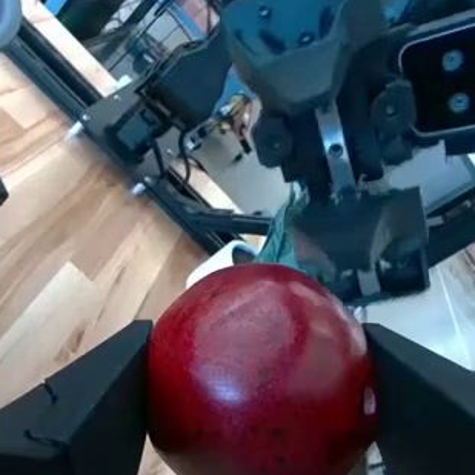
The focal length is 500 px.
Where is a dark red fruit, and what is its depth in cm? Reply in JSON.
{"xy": [263, 388], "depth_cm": 8.3}
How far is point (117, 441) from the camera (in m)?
0.080
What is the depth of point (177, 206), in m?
0.683
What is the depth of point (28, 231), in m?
0.478
